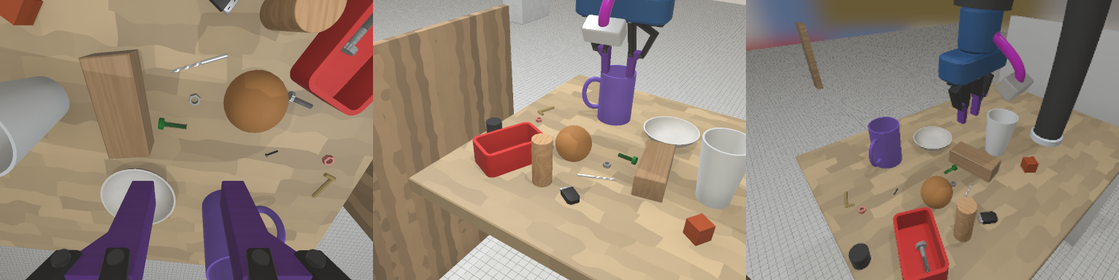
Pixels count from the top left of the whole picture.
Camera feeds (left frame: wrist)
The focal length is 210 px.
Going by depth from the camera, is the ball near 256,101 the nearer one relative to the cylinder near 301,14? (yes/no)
no
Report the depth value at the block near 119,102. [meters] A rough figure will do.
I'd estimate 0.23 meters.
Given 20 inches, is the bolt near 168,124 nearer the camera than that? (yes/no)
yes
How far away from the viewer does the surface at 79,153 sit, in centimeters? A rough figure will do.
It's about 31 centimeters away.
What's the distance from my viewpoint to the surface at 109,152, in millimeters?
I'd estimate 257 millimeters.
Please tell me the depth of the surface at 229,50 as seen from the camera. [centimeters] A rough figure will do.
Depth: 24 centimeters.
